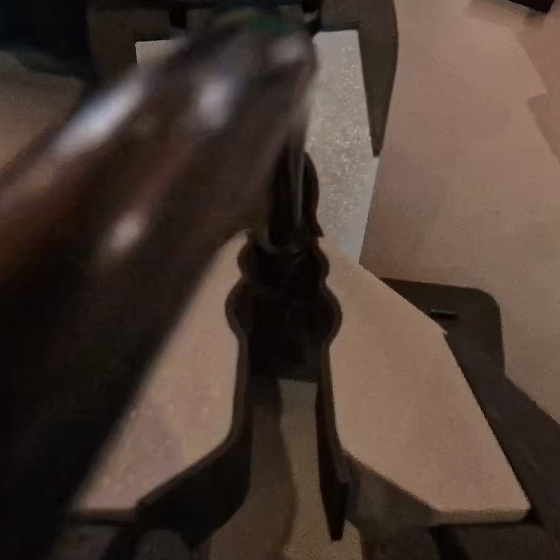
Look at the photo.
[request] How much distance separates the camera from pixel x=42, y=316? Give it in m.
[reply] About 0.046 m.
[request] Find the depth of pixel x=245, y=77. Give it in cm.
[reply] About 6.4 cm.
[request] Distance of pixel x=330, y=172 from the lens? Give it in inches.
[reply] About 6.1 in.
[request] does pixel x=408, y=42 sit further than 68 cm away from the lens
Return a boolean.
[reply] False
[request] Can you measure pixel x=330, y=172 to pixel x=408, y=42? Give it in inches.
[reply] About 7.7 in.
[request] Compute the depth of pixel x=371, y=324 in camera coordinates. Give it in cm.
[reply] About 9.7 cm.
